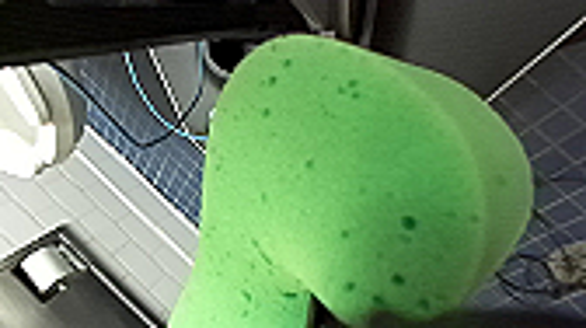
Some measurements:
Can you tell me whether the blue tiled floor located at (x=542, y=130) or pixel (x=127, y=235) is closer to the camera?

the blue tiled floor located at (x=542, y=130)

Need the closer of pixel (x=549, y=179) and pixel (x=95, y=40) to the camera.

pixel (x=95, y=40)

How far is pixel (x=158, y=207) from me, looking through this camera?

about 1111 mm

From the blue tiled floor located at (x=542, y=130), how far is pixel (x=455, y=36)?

about 377 mm

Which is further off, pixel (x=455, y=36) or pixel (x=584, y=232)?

pixel (x=584, y=232)

